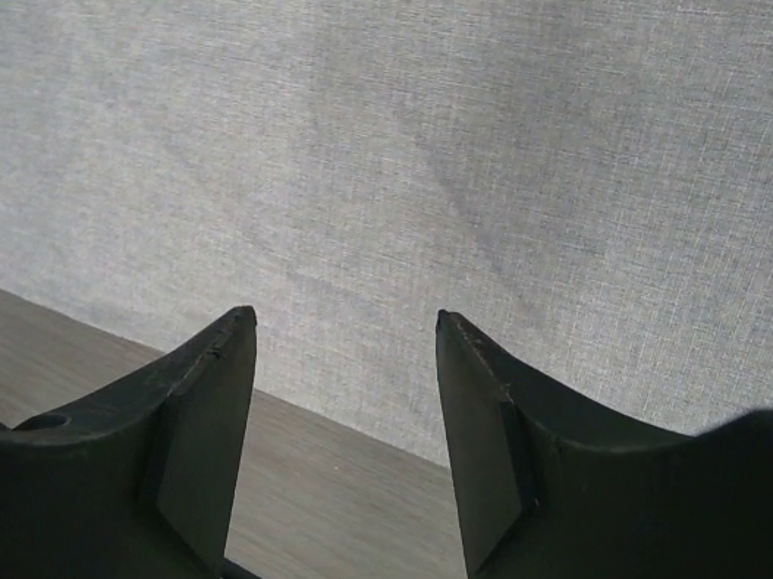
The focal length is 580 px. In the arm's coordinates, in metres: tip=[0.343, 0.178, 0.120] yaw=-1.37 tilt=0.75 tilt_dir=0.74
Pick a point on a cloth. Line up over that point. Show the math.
Cloth: at (349, 119)
Going straight down, the gripper lands at: (456, 240)
Offset right in the image ≈ -0.049 m
Offset up in the image ≈ 0.049 m
Image right, in the arm's axes = (cos(yaw), sin(yaw)) = (cos(-1.37), sin(-1.37)) = (0.199, -0.980)
Image up, in the arm's axes = (-sin(yaw), cos(yaw)) = (0.980, 0.199)
Move = offset right × image right + offset up × image up = -0.049 × (0.199, -0.980) + 0.049 × (0.980, 0.199) = (0.038, 0.058) m
Target = tip + move = (0.343, 0.178) + (0.038, 0.058) = (0.381, 0.236) m
Length of the move = √(0.038² + 0.058²) = 0.069 m
Lined up already (within 0.02 m)? 0.069 ≥ 0.02, so no
